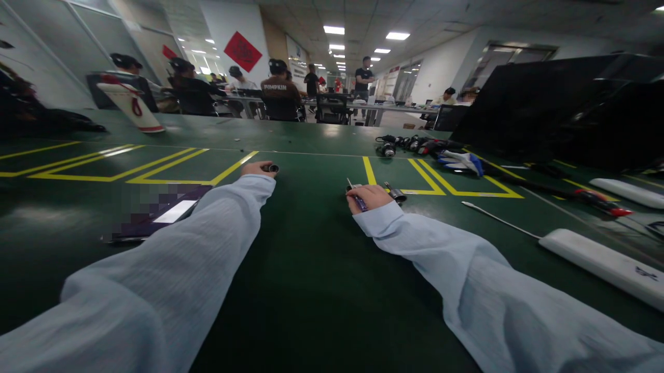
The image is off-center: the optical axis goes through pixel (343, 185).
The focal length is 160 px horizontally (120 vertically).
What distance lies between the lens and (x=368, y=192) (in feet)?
0.88

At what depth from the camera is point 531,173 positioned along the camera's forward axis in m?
0.57

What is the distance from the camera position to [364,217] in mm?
247

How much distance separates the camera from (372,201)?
0.823 ft

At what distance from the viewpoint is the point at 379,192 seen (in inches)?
10.74

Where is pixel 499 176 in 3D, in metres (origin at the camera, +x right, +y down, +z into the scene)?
(0.518, -0.041, 0.536)

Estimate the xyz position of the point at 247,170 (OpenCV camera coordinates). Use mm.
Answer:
(-213, -43, 357)

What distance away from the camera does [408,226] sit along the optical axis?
22.4cm

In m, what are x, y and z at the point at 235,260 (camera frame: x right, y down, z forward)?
(-0.140, 0.129, 0.208)

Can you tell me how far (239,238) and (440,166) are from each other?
24.86 inches

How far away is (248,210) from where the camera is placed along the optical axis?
0.27 m

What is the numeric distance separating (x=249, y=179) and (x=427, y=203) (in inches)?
15.24

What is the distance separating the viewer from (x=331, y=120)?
2.46 m

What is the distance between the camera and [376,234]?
0.795ft

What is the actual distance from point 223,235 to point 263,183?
0.14 m
